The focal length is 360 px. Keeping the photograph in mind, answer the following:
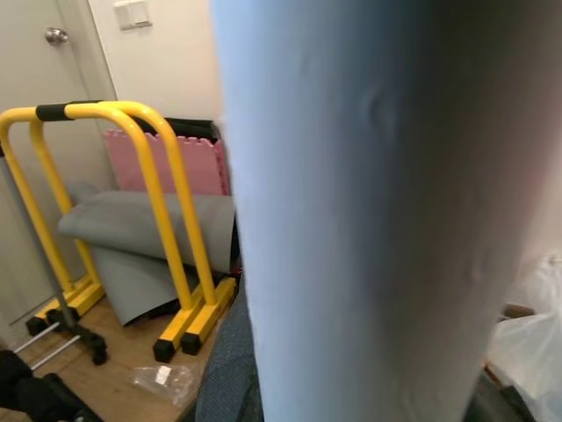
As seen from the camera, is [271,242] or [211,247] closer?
[271,242]

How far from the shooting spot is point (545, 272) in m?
0.816

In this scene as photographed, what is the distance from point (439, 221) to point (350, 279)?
1.7 cm

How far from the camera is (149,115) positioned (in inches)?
33.74

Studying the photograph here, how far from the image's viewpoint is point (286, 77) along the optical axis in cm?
5.6

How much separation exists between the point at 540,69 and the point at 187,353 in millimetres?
1075

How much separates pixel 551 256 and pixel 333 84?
102.1cm

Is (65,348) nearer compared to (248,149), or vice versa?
(248,149)

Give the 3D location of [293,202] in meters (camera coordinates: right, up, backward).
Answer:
(0.002, 0.001, -0.060)

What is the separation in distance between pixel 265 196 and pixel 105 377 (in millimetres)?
1100

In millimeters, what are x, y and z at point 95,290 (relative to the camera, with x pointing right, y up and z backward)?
(-620, -282, -1185)

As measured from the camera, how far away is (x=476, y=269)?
2.12 inches

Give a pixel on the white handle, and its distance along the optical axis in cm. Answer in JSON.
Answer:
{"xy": [359, 211], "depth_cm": 5.7}

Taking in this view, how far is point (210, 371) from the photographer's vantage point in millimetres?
73

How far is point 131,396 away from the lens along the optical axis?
2.946 feet

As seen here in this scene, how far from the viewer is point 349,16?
0.169ft

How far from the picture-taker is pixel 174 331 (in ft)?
3.277
